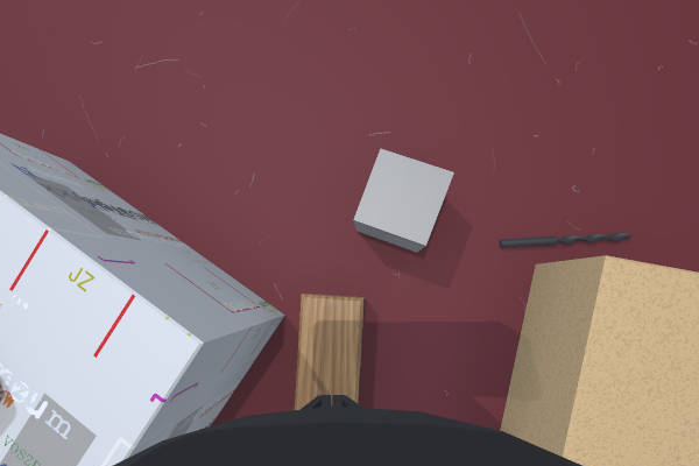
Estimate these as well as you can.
* **the block @ <402, 200> forward offset from the gripper tips along the gripper's axis:** 2 centimeters
* **the box @ <76, 332> z distance from camera:** 11 centimeters
* **the point at <619, 140> offset from gripper (L/R):** right: 14 centimeters
* **alignment offset from the gripper axis to the block @ <402, 200>:** right: 3 centimeters / up: 8 centimeters
* **sideways and up-down fingertip shift to the box @ <614, 378>:** right: 10 centimeters / up: 1 centimeter
* **the box @ <614, 378> z-depth:** 13 centimeters
* **the drill bit horizontal side vs hand:** right
